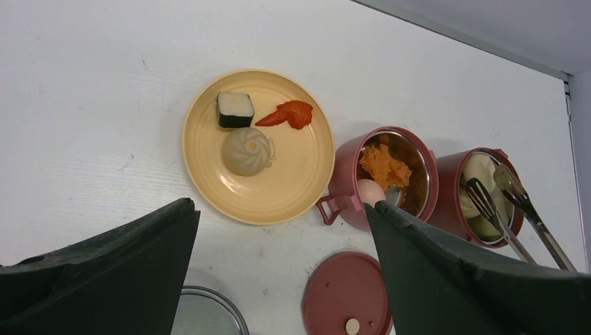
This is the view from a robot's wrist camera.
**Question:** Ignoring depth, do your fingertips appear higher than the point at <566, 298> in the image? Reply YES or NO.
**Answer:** YES.

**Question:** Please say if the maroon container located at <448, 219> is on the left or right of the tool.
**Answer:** Going by the photo, right.

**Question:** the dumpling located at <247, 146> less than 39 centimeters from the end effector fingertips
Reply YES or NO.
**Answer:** YES

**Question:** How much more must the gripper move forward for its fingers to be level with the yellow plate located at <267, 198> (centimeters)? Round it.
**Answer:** Around 14 centimeters forward.

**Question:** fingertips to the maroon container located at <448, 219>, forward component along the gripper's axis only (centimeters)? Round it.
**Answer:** Roughly 14 centimeters ahead of the tips.

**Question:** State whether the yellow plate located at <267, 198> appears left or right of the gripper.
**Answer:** Left, judging by the image.

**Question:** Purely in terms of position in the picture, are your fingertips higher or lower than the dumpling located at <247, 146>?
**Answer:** In the picture, the fingertips appear lower than the dumpling located at <247, 146>.

